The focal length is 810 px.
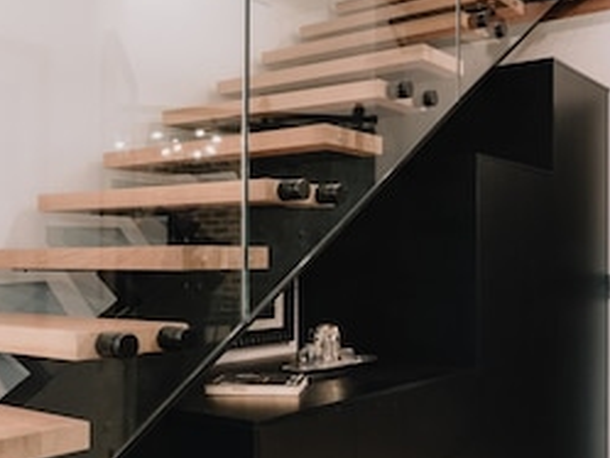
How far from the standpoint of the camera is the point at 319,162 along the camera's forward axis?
8.05 feet

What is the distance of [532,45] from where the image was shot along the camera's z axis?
4913 mm

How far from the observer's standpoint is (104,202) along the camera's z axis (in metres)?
2.38

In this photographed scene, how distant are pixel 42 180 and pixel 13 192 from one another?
3.9 inches

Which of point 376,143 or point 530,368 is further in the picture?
point 530,368

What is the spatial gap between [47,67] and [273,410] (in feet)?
4.02

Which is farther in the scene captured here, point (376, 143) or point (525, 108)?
point (525, 108)

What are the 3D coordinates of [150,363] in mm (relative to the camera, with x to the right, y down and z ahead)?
(-369, 328, 1948)

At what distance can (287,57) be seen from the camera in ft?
8.07

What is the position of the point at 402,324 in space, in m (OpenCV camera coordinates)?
(0.43, 0.42, 3.47)

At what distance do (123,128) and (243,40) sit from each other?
1.43 feet

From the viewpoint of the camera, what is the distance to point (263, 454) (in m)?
2.16

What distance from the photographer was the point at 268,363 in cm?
327

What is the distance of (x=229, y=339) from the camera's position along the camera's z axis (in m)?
2.10

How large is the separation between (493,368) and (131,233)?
5.81 feet

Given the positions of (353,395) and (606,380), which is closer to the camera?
(353,395)

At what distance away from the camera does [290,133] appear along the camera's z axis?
7.63 ft

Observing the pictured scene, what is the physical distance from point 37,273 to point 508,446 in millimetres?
2165

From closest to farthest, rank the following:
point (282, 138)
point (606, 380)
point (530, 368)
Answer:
point (282, 138) → point (530, 368) → point (606, 380)

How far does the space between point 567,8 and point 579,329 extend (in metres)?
1.91

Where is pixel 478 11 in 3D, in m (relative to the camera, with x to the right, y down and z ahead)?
(0.71, -0.88, 3.34)

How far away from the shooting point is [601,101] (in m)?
4.49

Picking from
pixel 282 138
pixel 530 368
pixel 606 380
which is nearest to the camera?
pixel 282 138
